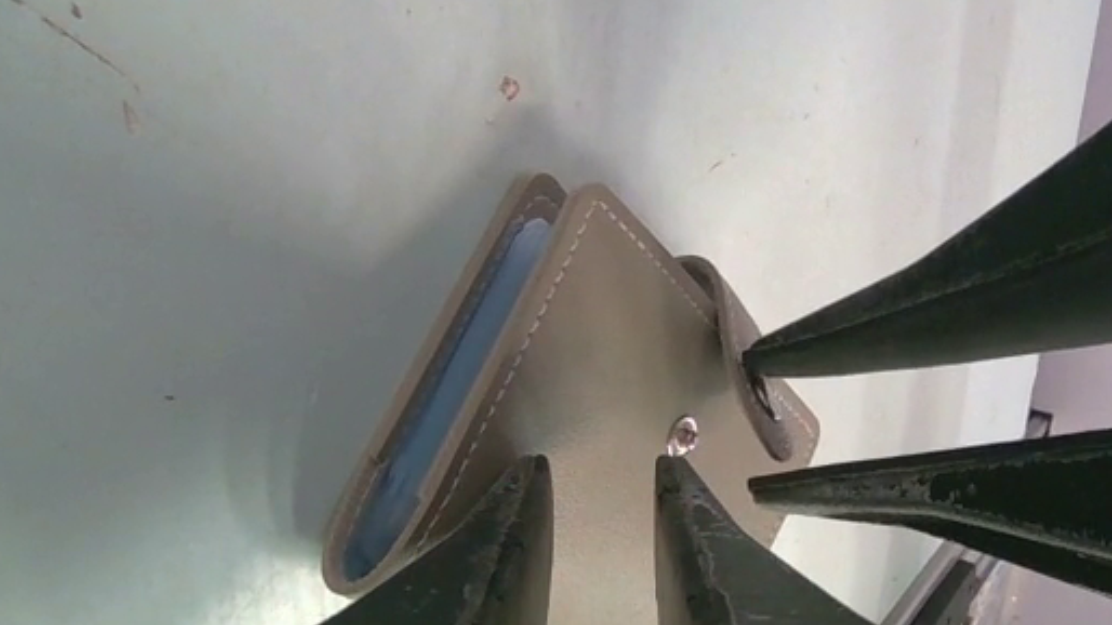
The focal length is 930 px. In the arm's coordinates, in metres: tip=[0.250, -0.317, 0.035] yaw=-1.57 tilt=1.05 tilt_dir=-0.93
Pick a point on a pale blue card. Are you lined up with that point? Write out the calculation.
Pale blue card: at (442, 409)
Where the gripper would land if lowered vertically: (465, 434)
Gap right in the image ≈ -0.013 m
Gap up in the image ≈ 0.011 m
Image right, in the arm's axes = (cos(yaw), sin(yaw)) = (cos(-1.57), sin(-1.57)) = (0.001, -1.000)
Image up, in the arm's axes = (-sin(yaw), cos(yaw)) = (1.000, 0.001)
Move = gap right · image right + gap up · image up = -0.013 · (0.001, -1.000) + 0.011 · (1.000, 0.001) = (0.011, 0.013) m
Goal = tip + move = (0.250, -0.317) + (0.011, 0.013) = (0.261, -0.304) m
Distance to move = √(0.011² + 0.013²) = 0.017 m
Lined up (within 0.02 m)? 0.017 < 0.02, so yes
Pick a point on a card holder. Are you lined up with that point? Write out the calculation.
Card holder: at (617, 340)
Where the gripper would land if lowered vertically: (465, 434)
Gap right in the image ≈ 0.014 m
Gap up in the image ≈ 0.018 m
Image right, in the arm's axes = (cos(yaw), sin(yaw)) = (cos(-1.57), sin(-1.57)) = (0.001, -1.000)
Image up, in the arm's axes = (-sin(yaw), cos(yaw)) = (1.000, 0.001)
Move = gap right · image right + gap up · image up = 0.014 · (0.001, -1.000) + 0.018 · (1.000, 0.001) = (0.018, -0.014) m
Goal = tip + move = (0.250, -0.317) + (0.018, -0.014) = (0.268, -0.331) m
Distance to move = √(0.018² + (-0.014)²) = 0.023 m
Lined up (within 0.02 m)? 0.023 ≥ 0.02, so no
